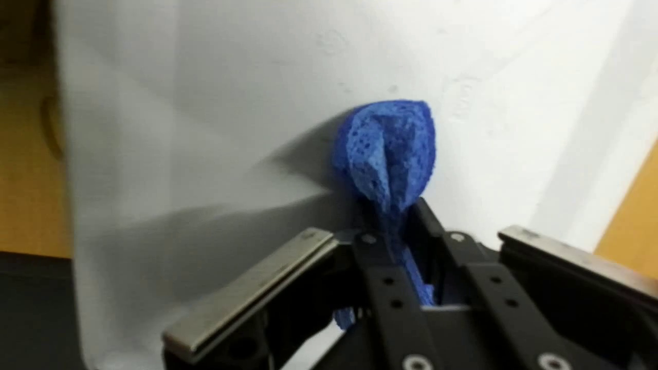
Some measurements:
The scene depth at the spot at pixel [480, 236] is 20.2 cm.
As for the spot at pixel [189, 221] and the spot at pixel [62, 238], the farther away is the spot at pixel [62, 238].
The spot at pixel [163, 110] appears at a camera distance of 15.5 cm.
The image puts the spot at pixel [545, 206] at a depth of 19.7 cm.
